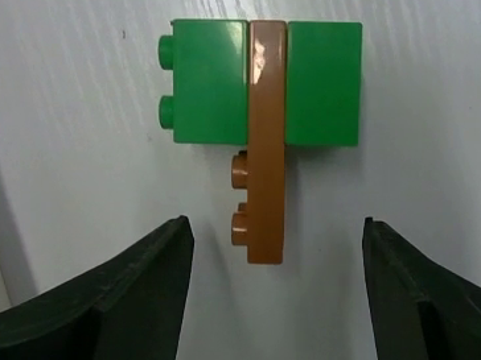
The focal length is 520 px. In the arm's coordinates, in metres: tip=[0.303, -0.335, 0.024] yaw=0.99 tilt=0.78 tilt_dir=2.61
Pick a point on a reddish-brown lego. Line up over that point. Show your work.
Reddish-brown lego: at (258, 170)
Where the gripper would land: (276, 234)
Offset right in the picture ≈ -0.003 m
Offset up in the picture ≈ 0.021 m
Picture right, in the arm's axes = (cos(yaw), sin(yaw)) = (cos(0.99), sin(0.99)) = (0.549, 0.836)
Picture up, in the arm's axes = (-sin(yaw), cos(yaw)) = (-0.836, 0.549)
Move = offset right · picture right + offset up · picture up = -0.003 · (0.549, 0.836) + 0.021 · (-0.836, 0.549) = (-0.019, 0.009) m
New position = tip + move = (0.303, -0.335) + (-0.019, 0.009) = (0.284, -0.326) m
Distance to move = √((-0.019)² + 0.009²) = 0.021 m
Lined up to begin with (within 0.02 m)? 0.021 ≥ 0.02, so no
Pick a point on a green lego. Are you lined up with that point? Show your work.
Green lego: at (205, 52)
Where the gripper would land: (276, 234)
Offset right in the picture ≈ -0.015 m
Offset up in the picture ≈ 0.050 m
Picture right, in the arm's axes = (cos(yaw), sin(yaw)) = (cos(0.99), sin(0.99)) = (0.549, 0.836)
Picture up, in the arm's axes = (-sin(yaw), cos(yaw)) = (-0.836, 0.549)
Move = offset right · picture right + offset up · picture up = -0.015 · (0.549, 0.836) + 0.050 · (-0.836, 0.549) = (-0.050, 0.015) m
New position = tip + move = (0.303, -0.335) + (-0.050, 0.015) = (0.253, -0.320) m
Distance to move = √((-0.050)² + 0.015²) = 0.052 m
Lined up (within 0.02 m)? 0.052 ≥ 0.02, so no
